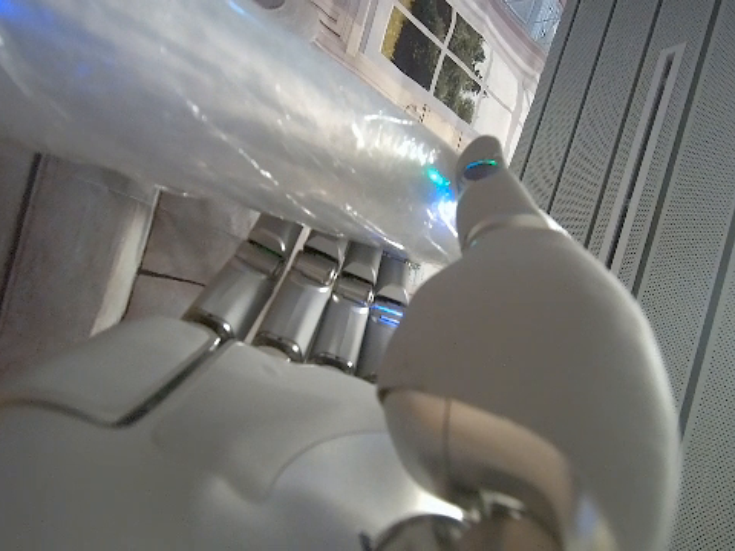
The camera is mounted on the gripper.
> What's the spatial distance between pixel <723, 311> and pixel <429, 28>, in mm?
1096mm.
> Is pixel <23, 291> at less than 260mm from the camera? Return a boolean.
False
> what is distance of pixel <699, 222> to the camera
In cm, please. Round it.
106cm.
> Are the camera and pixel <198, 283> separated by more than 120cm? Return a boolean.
False
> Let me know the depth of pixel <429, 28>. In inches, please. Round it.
25in.
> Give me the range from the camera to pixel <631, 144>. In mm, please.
1313mm.
